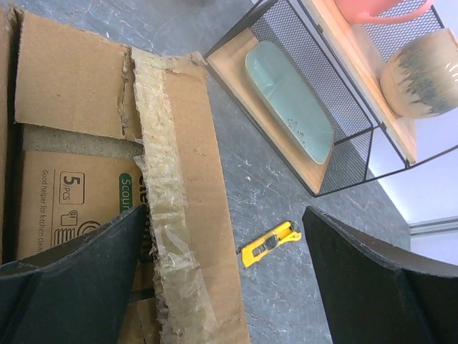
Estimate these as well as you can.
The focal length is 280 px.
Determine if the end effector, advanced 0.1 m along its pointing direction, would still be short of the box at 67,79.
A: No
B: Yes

A

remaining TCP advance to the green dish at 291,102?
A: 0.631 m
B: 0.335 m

B

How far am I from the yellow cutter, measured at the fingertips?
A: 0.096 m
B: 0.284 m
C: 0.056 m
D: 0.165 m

B

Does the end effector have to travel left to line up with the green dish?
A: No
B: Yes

A

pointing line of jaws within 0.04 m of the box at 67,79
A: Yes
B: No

B

